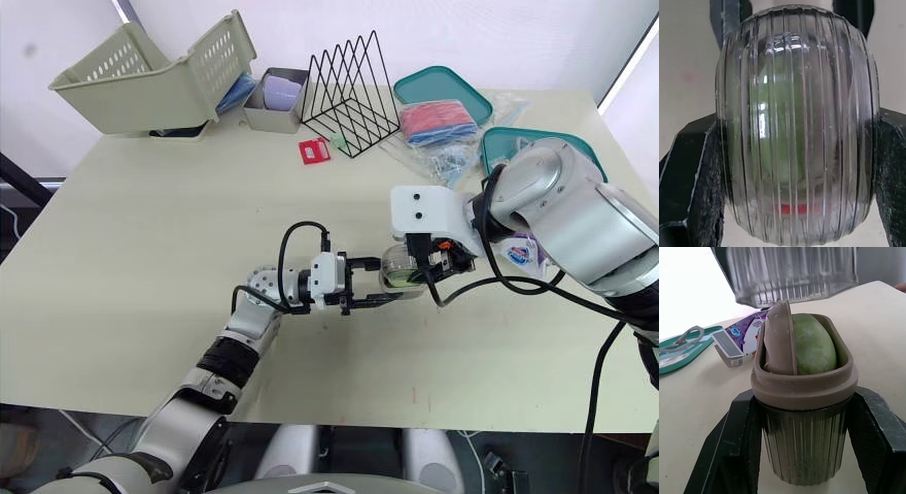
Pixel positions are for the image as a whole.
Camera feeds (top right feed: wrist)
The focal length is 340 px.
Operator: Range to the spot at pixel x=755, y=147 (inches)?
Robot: 3.3 inches.
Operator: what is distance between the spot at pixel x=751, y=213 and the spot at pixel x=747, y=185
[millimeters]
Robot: 9 millimeters.
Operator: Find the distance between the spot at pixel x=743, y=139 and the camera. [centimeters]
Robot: 8.5 centimeters.
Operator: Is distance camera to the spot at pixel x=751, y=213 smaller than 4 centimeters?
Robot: No.
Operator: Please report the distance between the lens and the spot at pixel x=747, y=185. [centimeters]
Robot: 8.8 centimeters.
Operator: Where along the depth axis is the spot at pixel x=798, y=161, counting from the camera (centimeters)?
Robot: 8.2 centimeters.
